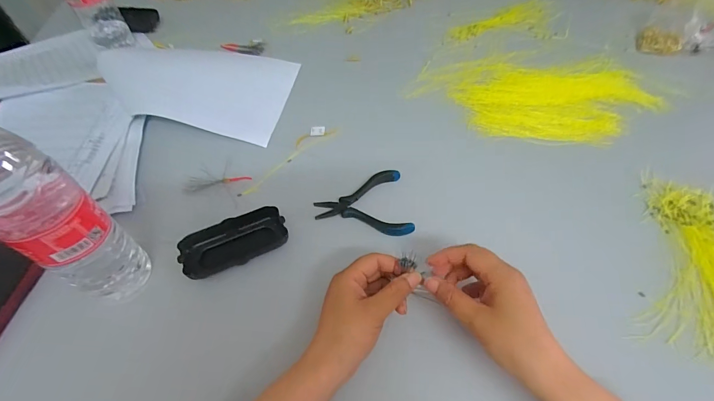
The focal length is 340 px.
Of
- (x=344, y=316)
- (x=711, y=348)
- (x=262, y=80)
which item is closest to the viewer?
(x=344, y=316)

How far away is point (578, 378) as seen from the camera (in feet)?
0.784

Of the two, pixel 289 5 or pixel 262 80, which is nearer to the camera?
pixel 262 80

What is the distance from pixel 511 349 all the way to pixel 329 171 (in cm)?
29.7

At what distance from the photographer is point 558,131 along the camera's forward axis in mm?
507

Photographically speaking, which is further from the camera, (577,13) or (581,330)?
(577,13)

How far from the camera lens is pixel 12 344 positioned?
346 millimetres

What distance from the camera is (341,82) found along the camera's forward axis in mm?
570

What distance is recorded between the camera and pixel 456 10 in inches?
28.11

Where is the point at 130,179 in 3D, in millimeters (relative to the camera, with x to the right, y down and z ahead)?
(-285, -27, 433)

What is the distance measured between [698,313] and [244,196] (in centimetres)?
51.3

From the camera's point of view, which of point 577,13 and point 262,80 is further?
point 577,13

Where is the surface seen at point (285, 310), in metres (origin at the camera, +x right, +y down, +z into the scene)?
(-0.074, 0.114, 0.355)

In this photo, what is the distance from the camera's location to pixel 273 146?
48.5cm

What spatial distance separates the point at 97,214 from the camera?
0.290 m

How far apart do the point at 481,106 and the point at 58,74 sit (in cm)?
67.8

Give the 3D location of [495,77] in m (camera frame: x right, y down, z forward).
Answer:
(0.233, -0.207, 0.578)

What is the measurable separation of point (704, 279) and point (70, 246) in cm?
61.7

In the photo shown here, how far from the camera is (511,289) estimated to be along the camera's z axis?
0.892 ft

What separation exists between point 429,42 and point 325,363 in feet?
1.932

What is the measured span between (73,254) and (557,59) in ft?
2.407

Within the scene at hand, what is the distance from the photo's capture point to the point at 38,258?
27.1 cm

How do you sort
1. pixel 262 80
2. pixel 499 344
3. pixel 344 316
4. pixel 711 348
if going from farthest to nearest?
pixel 262 80 > pixel 711 348 > pixel 344 316 > pixel 499 344
